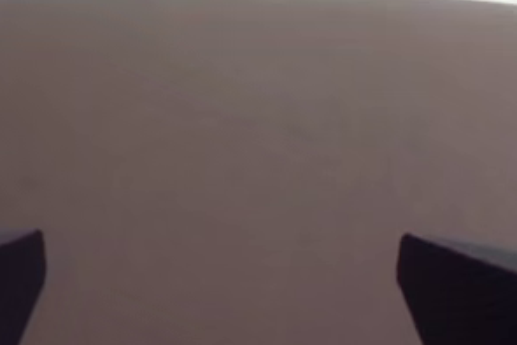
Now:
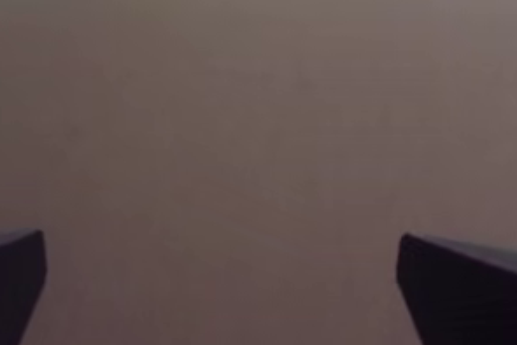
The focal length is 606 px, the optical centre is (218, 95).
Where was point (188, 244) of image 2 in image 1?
[160, 302]
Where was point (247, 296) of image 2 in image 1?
out of view
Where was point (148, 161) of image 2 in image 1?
[112, 206]
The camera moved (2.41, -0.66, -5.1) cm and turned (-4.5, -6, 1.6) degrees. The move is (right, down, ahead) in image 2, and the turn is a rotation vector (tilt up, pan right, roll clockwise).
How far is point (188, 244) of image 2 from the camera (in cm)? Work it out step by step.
Same point in image 1: (160, 302)
Lens distortion: too large to triangulate
Estimated depth ≈ 37.7 cm
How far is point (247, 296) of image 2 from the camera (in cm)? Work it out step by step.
Same point in image 1: out of view, so can't triangulate
Estimated depth ≈ 35.8 cm
